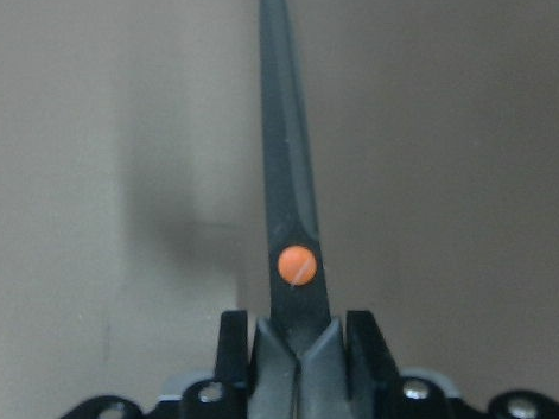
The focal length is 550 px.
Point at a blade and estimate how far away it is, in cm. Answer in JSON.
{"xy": [299, 306], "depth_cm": 14.4}
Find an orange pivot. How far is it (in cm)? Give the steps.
Location: (296, 264)
Edge pixels: (278, 265), (317, 265)
Size in the image = 317 - 278 = 39 px
True size ≈ 1.0 cm
Distance from the camera = focal length * true size / size in the image = 550 * 1.0 / 39 = 14.1 cm
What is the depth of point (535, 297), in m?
0.18
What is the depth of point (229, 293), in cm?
18.1
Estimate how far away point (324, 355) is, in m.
0.14
